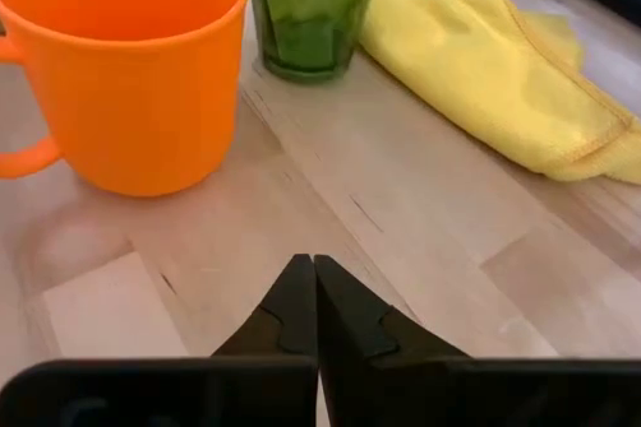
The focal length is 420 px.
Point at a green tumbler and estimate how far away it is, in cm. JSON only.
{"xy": [309, 0], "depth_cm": 22.0}
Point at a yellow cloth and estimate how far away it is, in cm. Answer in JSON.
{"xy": [482, 56], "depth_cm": 25.5}
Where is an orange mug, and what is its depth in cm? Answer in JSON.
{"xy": [135, 82], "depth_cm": 13.2}
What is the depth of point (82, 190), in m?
0.195
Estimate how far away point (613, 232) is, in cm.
22.9
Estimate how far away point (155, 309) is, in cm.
16.8
